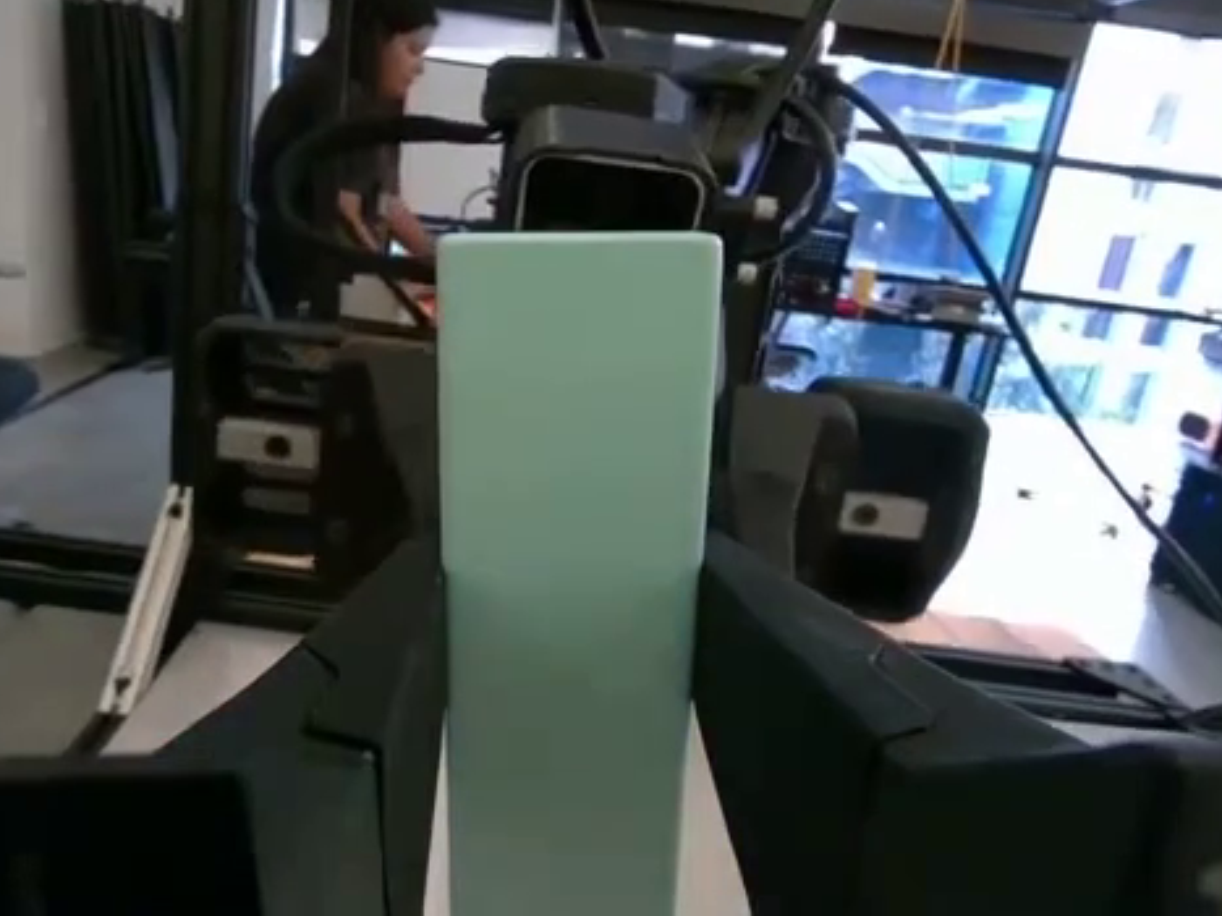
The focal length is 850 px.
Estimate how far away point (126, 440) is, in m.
3.180
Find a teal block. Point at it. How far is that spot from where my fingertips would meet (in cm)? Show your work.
Where the fingertips would meet: pixel (583, 582), depth: about 10.9 cm
Teal block: pixel (569, 550), depth: about 9.5 cm
Forward = object depth - fingertip depth = 9.5 - 10.9 = -1.4 cm
Right of the fingertips: about -0.3 cm
Down from the fingertips: about -0.6 cm
Total distance = sqrt(forward^2 + right^2 + down^2) = sqrt((-1.4)^2 + (-0.3)^2 + (-0.6)^2) = 1.6 cm
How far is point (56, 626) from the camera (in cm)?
205.4
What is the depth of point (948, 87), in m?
3.896
